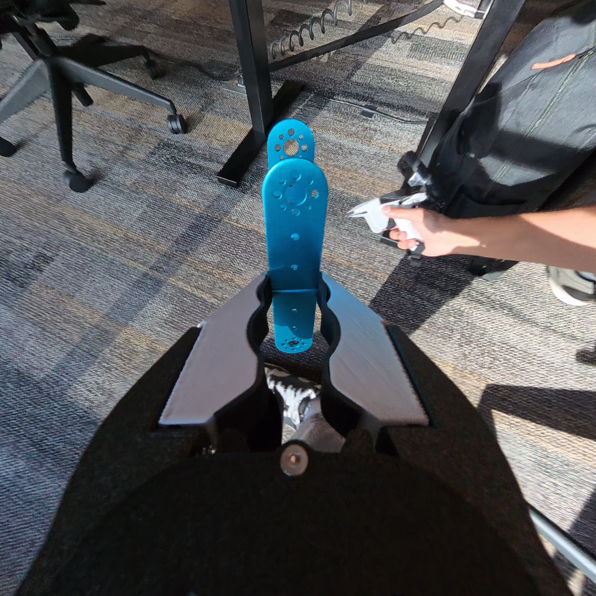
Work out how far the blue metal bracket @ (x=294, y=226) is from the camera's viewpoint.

~111 mm

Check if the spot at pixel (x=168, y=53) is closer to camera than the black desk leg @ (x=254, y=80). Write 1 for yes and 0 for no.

0

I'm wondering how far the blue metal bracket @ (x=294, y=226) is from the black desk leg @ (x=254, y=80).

~896 mm

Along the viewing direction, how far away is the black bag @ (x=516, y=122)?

~442 mm

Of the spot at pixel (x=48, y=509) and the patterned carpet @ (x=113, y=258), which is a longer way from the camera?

The patterned carpet @ (x=113, y=258)

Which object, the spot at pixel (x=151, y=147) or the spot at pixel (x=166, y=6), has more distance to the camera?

The spot at pixel (x=166, y=6)

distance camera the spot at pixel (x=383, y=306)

~674 mm

